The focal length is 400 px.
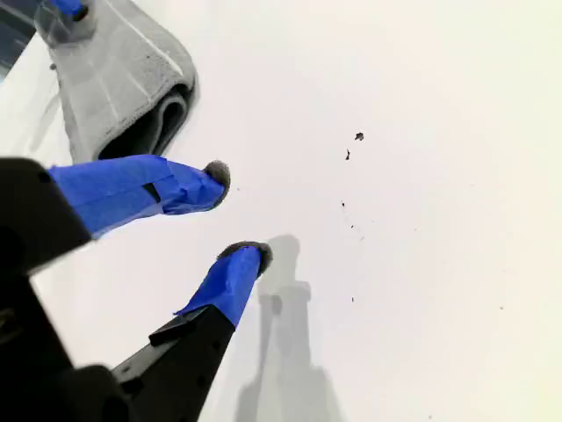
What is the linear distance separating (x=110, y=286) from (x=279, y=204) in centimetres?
13.3

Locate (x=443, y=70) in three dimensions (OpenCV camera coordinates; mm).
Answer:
(57, -50, 143)

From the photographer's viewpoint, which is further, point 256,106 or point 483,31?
point 256,106

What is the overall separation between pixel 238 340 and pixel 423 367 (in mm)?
76

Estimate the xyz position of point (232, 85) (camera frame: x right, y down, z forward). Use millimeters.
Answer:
(-30, -72, 229)

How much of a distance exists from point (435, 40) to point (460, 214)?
0.230 feet

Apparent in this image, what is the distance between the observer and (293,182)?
0.563 feet

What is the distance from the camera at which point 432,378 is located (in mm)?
112

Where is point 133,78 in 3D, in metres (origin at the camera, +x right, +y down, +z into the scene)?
(-0.103, -0.090, 0.273)

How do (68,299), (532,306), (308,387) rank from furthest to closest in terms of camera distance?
(68,299), (308,387), (532,306)

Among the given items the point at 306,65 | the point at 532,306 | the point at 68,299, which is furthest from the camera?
the point at 68,299

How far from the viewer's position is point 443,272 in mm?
120

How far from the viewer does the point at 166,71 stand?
251 mm

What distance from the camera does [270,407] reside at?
0.142 m

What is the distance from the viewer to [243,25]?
0.797ft

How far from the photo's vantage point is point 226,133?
0.712 feet

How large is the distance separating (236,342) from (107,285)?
120mm

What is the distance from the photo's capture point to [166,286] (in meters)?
0.205

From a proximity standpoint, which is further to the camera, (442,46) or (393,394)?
(442,46)

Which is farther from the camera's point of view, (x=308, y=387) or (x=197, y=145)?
(x=197, y=145)

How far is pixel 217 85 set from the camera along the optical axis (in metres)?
0.239

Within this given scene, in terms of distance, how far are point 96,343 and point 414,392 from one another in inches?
7.32

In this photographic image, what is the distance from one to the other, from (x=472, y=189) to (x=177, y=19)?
0.272m
